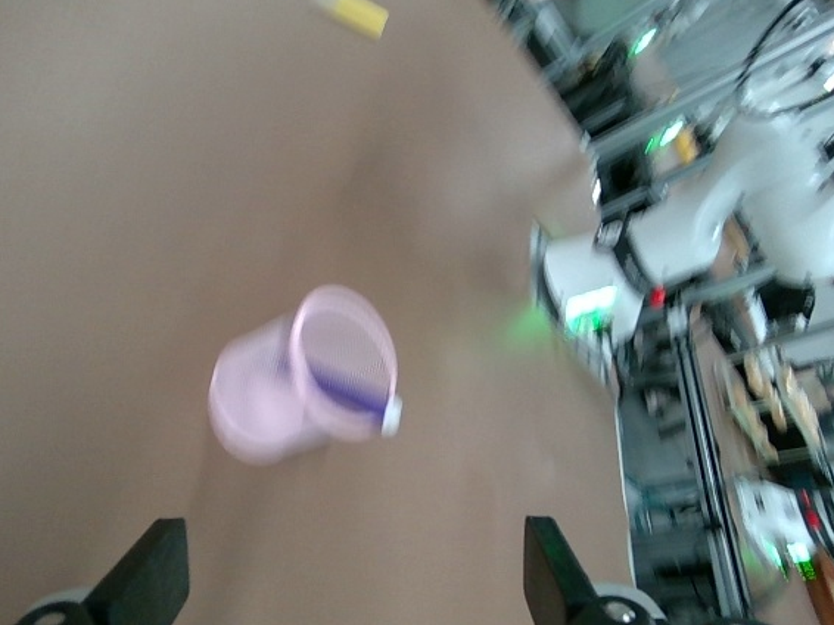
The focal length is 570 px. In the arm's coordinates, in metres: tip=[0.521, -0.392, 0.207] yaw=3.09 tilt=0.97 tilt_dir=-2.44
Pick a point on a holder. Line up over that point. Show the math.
Holder: at (271, 388)
Going straight down, the gripper lands at: (68, 577)
Offset right in the picture ~ 0.075 m
Offset up in the picture ~ 0.110 m
Picture right, in the arm's axes = (cos(yaw), sin(yaw)) = (cos(3.09), sin(3.09)) = (-0.999, 0.052)
Picture up, in the arm's axes = (-sin(yaw), cos(yaw)) = (-0.052, -0.999)
Move = offset right * picture right + offset up * picture up = 0.075 * (-0.999, 0.052) + 0.110 * (-0.052, -0.999) = (-0.081, -0.106) m
Target = tip + move = (0.521, -0.392) + (-0.081, -0.106) = (0.440, -0.498) m
Length of the move = sqrt((-0.081)**2 + (-0.106)**2) = 0.133 m
Lined up to begin with (within 0.02 m)? 0.133 >= 0.02, so no
